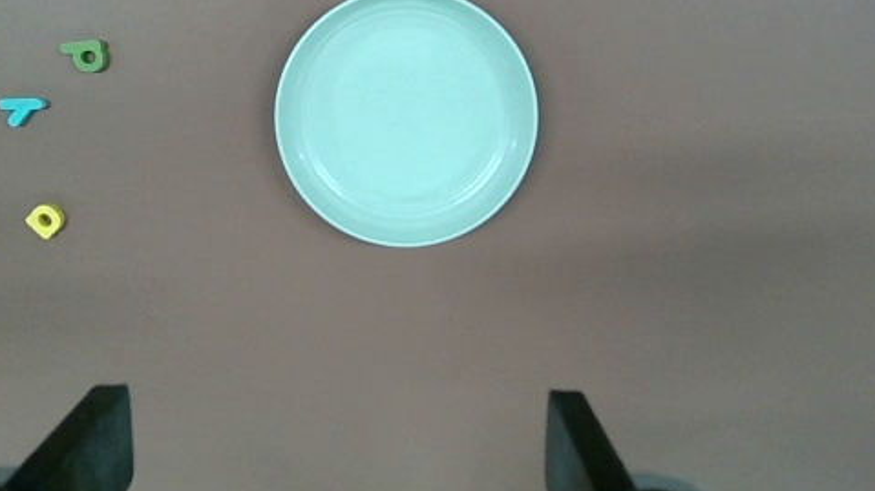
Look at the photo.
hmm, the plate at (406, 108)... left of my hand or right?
right
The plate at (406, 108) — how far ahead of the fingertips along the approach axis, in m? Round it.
0.40
